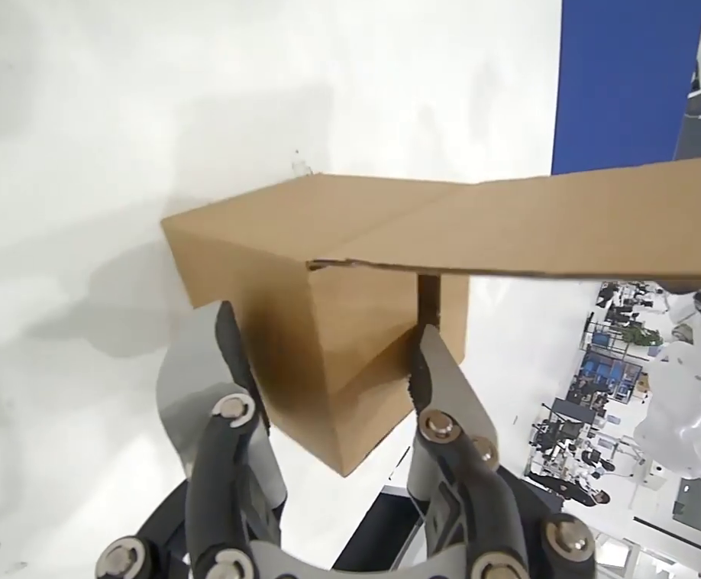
The depth at the spot at pixel column 357, row 59 is 19.2 cm.
Out of the spot at pixel column 62, row 66 and the spot at pixel column 488, row 160, the one further from the camera is the spot at pixel column 488, row 160.
From the spot at pixel column 344, row 355 to the spot at pixel column 357, row 59 it is 15.8 cm.
